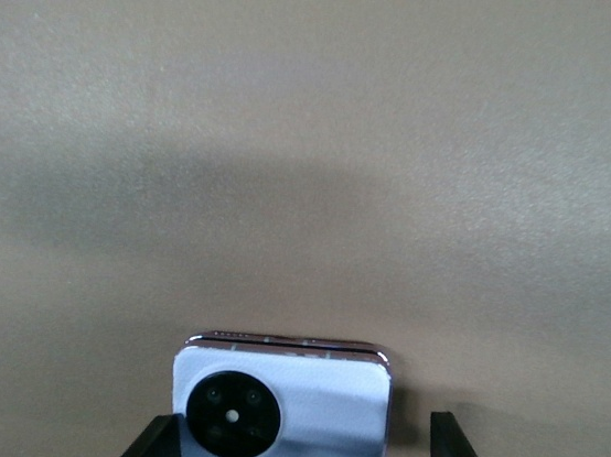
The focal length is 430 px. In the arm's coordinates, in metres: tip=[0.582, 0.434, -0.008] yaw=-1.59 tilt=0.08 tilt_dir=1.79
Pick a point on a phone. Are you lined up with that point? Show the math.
Phone: at (285, 413)
Where the gripper would land: (305, 421)
Offset right in the image ≈ -0.004 m
Offset up in the image ≈ 0.011 m
Image right, in the arm's axes = (cos(yaw), sin(yaw)) = (cos(-1.59), sin(-1.59)) = (-0.019, -1.000)
Image up, in the arm's axes = (-sin(yaw), cos(yaw)) = (1.000, -0.019)
Move = offset right × image right + offset up × image up = -0.004 × (-0.019, -1.000) + 0.011 × (1.000, -0.019) = (0.011, 0.004) m
Target = tip + move = (0.582, 0.434) + (0.011, 0.004) = (0.593, 0.438) m
Length of the move = √(0.011² + 0.004²) = 0.012 m
Lined up (within 0.02 m)? 0.012 < 0.02, so yes
